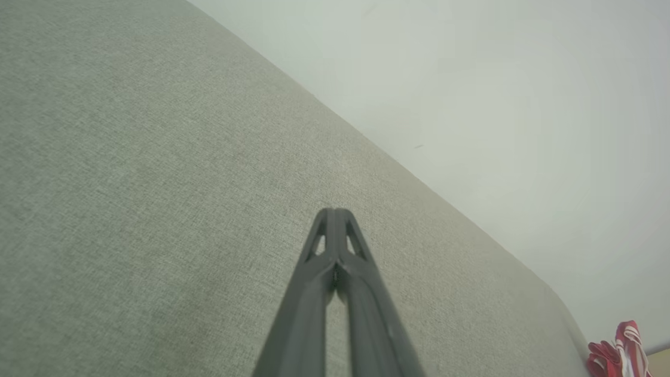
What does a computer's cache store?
Frequently used data for quick access
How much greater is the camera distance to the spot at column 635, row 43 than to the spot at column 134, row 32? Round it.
Roughly 27 centimeters farther from the camera.
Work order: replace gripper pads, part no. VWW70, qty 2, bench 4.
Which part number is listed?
VWW70
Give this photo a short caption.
Gripper over a plain grey surface
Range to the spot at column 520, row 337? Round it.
Somewhere near 34 centimeters.
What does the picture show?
A dark gripper points toward a plain grey, fabric-like surface beside a white area, with a red-and-white striped item at the lower right edge.
